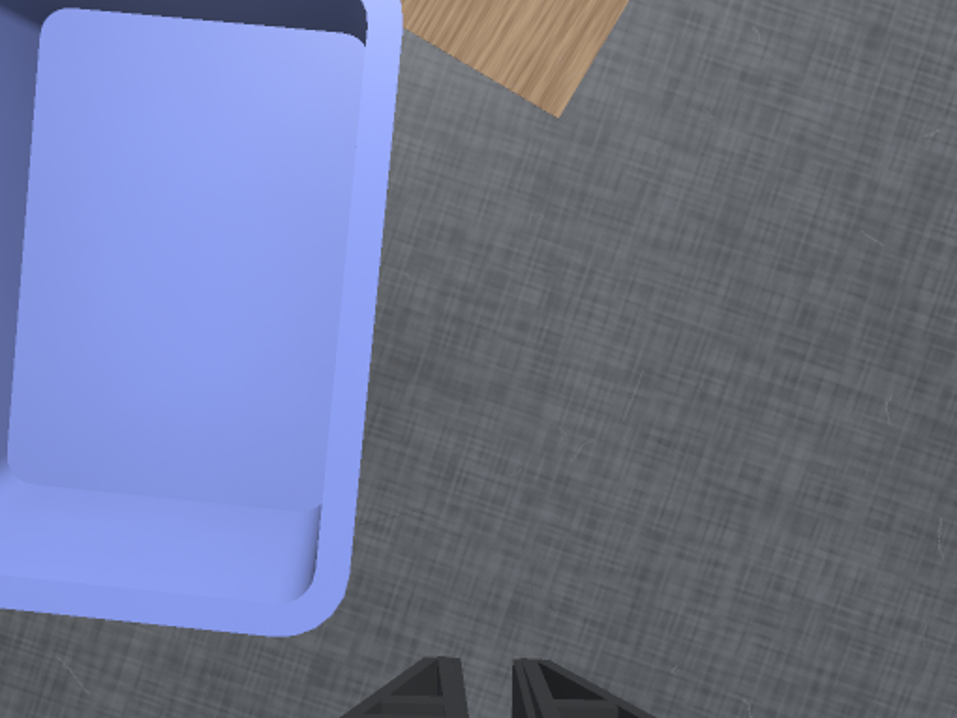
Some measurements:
gripper to the spot at pixel (811, 284): go left or go right?
=> It's right for the spot at pixel (811, 284).
What move in the gripper's own frame would carry the fingertips to the bin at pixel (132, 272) in mm?
=> Estimate: 85 mm to the left, 35 mm up and 187 mm forward.
Report the spot at pixel (811, 284)'s offset above or below the gripper's aim line in the end effector's frame. Measure in mm.
=> Should be 32 mm up.
